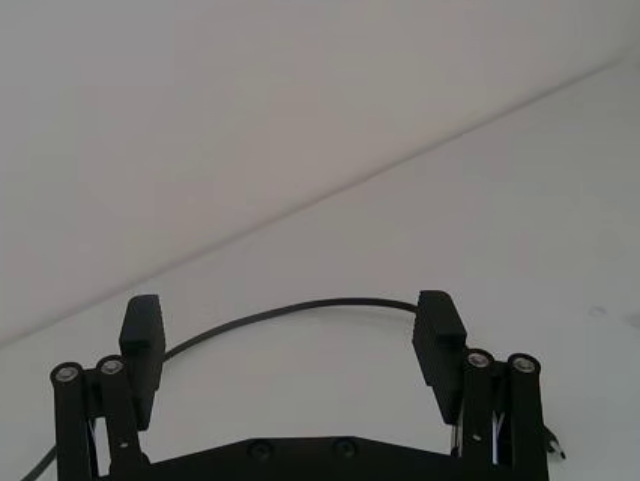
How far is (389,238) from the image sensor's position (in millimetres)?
455

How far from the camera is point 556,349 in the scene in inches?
12.89

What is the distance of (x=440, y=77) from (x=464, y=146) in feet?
0.25

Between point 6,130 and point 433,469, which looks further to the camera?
point 6,130

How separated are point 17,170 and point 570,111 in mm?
537

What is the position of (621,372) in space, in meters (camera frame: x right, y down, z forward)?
(0.152, 0.067, 0.310)

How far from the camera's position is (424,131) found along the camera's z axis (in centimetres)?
61.2

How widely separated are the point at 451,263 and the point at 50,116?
0.29m

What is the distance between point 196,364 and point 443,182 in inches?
10.64

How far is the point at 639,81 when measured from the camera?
2.323 feet

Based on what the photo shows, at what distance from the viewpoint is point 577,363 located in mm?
318

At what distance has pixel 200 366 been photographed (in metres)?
0.37

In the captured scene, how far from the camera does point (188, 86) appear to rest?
0.44m

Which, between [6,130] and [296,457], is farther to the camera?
[6,130]

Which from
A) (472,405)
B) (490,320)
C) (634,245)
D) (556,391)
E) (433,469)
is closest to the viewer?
(433,469)

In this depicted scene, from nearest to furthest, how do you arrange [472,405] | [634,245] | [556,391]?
1. [472,405]
2. [556,391]
3. [634,245]

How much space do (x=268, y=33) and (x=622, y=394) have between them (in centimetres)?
34.8

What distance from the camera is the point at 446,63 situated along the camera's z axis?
60.0 cm

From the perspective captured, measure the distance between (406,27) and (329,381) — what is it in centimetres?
35.4

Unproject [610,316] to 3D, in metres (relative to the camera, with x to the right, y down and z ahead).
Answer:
(0.164, 0.043, 0.348)

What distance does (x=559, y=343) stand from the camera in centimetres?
33.1

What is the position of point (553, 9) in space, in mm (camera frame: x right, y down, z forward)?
(252, -250, 667)

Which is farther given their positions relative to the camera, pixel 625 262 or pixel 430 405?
pixel 625 262
